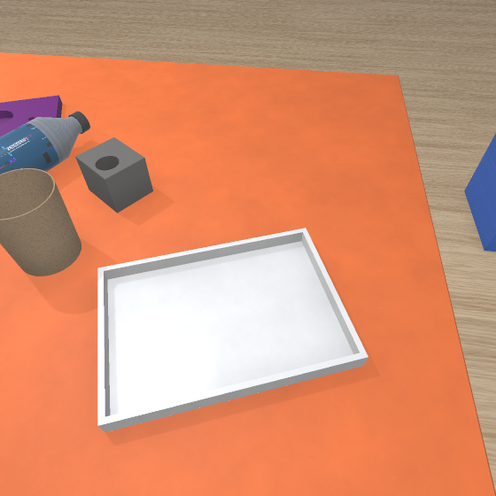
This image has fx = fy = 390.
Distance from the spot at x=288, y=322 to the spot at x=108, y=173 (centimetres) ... 27.5
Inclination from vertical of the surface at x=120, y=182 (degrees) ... 0
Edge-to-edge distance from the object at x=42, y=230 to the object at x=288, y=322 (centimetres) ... 4.5
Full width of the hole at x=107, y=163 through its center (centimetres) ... 2.9
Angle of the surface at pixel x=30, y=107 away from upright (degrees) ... 90
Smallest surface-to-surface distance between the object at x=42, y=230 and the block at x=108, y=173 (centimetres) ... 5.4
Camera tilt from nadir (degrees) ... 41
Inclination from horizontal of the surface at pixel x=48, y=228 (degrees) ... 88
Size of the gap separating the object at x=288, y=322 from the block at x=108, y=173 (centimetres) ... 10.2
